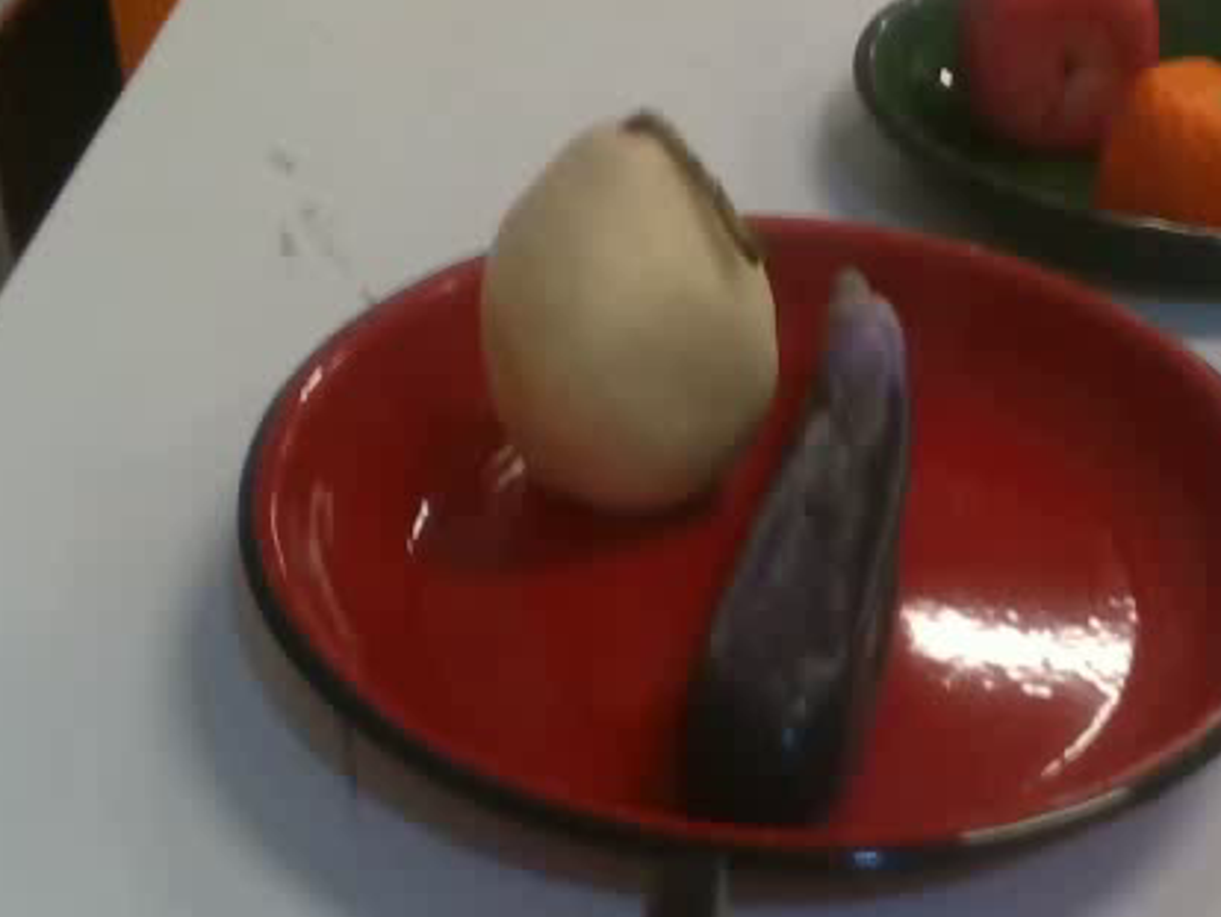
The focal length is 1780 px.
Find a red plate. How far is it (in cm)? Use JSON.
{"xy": [1107, 549], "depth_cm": 44.6}
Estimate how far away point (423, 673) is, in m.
0.388
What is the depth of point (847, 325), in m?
0.456
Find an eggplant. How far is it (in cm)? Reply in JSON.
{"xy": [785, 682], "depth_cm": 35.2}
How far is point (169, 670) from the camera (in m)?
0.393
